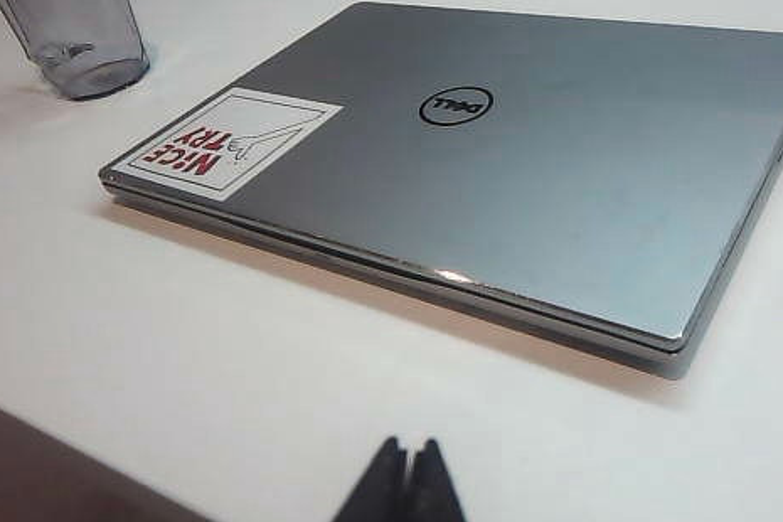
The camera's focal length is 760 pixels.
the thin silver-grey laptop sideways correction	32 mm to the right
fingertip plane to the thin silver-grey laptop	227 mm
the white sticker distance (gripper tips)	354 mm
